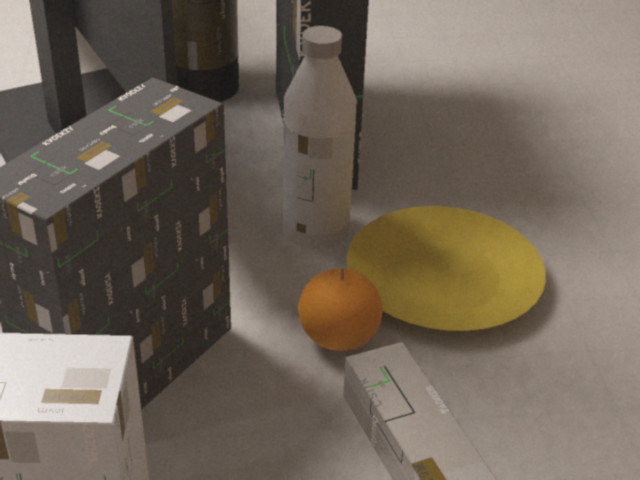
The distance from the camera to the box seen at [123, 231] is 24.7 in.
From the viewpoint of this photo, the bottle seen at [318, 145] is 32.0 in away.
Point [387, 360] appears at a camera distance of 28.1 in.
